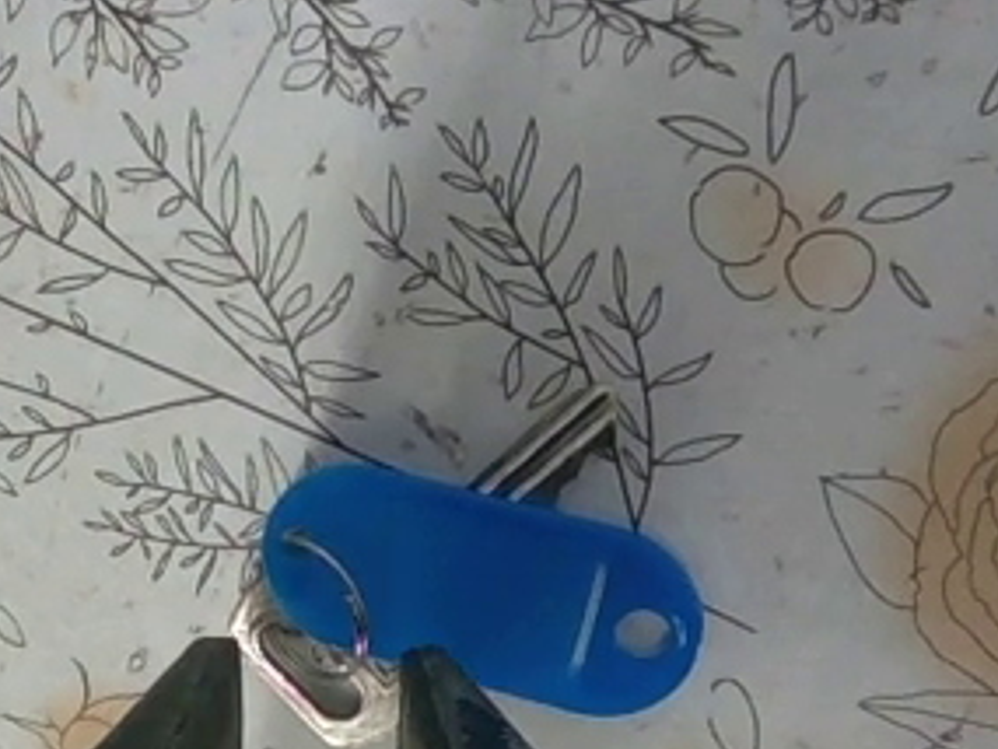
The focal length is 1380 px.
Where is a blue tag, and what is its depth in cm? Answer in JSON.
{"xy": [558, 614], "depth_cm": 14.6}
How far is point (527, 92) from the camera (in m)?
0.136
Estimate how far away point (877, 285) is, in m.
0.131
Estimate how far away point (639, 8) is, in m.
0.131
